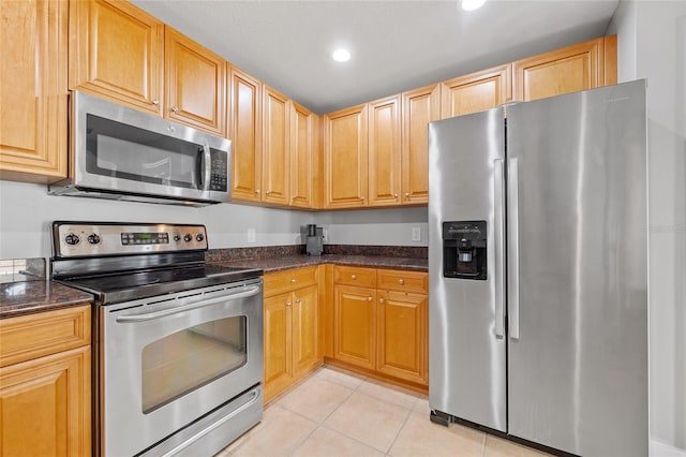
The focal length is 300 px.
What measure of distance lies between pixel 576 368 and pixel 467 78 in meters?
1.95

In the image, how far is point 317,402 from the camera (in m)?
2.04

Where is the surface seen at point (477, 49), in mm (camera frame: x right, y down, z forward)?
(934, -1240, 2078)

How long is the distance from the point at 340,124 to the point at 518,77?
1448 mm

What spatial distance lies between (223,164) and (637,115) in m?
2.18

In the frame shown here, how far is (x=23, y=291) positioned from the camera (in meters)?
1.21

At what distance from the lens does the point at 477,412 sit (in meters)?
1.69

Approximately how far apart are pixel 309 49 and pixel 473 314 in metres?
2.02

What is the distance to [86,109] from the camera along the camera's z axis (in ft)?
4.44

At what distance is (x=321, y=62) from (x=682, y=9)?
2.06 meters

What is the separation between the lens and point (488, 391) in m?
1.66

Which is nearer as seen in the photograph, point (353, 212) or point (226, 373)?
point (226, 373)

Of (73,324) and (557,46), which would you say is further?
(557,46)

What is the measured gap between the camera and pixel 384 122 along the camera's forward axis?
2.59m

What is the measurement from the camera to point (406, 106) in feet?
8.10

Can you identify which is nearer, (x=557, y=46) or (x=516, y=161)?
(x=516, y=161)

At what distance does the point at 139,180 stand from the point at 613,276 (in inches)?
92.7

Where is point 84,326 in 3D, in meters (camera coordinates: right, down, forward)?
(-0.98, 0.37, 1.13)

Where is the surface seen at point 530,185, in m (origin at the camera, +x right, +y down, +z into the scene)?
(0.97, -0.22, 1.55)

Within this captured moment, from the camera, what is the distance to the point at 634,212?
52.9 inches

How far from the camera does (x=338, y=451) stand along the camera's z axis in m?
1.60

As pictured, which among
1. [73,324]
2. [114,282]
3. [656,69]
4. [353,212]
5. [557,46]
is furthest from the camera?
[353,212]

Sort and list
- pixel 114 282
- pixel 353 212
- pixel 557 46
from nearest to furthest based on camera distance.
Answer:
pixel 114 282 → pixel 557 46 → pixel 353 212
